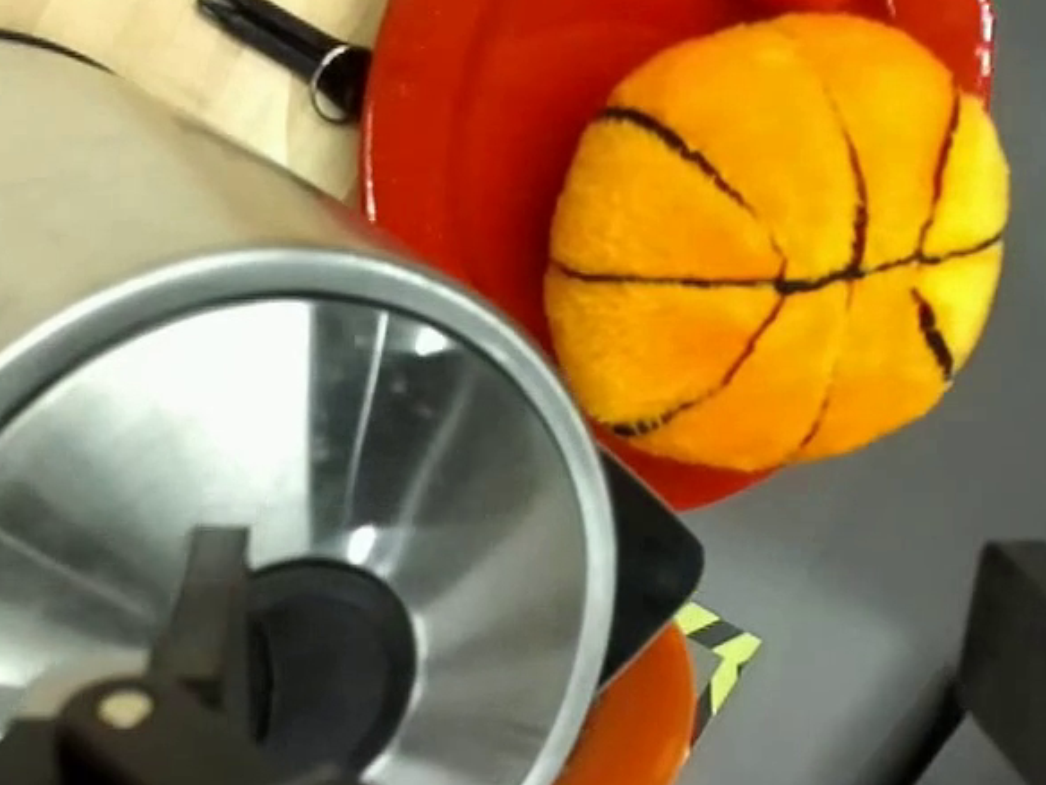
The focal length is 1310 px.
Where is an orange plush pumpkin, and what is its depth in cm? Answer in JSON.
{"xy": [772, 276], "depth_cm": 36.9}
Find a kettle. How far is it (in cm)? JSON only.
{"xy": [17, 343], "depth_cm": 15.6}
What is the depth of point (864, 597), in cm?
234.9
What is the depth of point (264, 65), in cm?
38.6
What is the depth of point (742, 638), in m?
2.220
